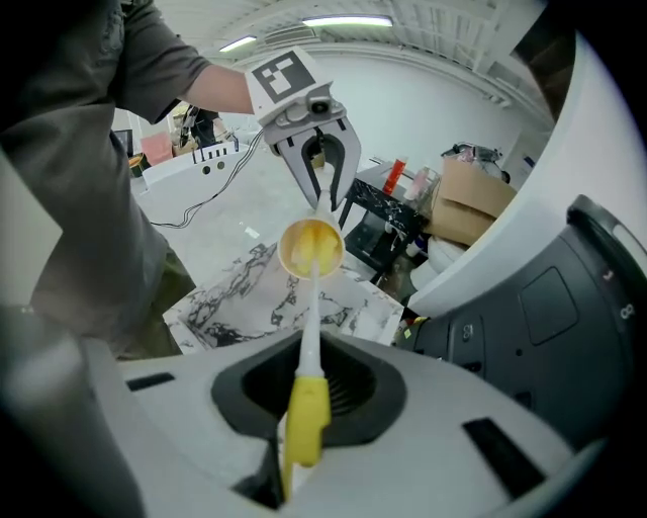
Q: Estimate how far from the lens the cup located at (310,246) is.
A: approximately 16.6 cm
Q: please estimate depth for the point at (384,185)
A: approximately 78.0 cm
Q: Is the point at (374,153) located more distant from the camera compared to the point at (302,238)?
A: yes
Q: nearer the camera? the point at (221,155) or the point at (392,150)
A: the point at (221,155)
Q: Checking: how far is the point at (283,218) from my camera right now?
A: approximately 172.3 cm
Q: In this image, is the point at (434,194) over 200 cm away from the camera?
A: no
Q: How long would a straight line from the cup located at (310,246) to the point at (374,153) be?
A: approximately 340.9 cm
